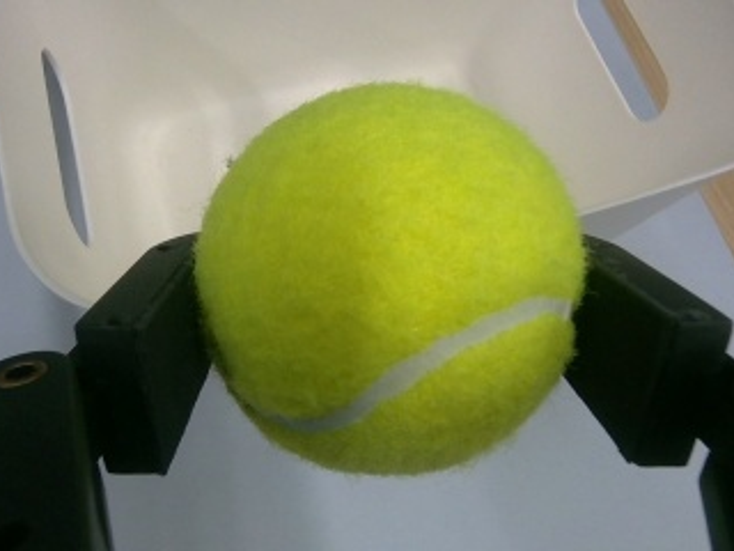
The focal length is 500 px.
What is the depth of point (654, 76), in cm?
37.3
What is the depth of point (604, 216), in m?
0.164
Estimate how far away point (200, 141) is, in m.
0.303
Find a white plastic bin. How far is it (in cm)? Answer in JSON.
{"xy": [317, 70], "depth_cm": 31.6}
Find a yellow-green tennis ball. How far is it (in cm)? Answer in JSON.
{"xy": [386, 276], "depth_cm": 6.7}
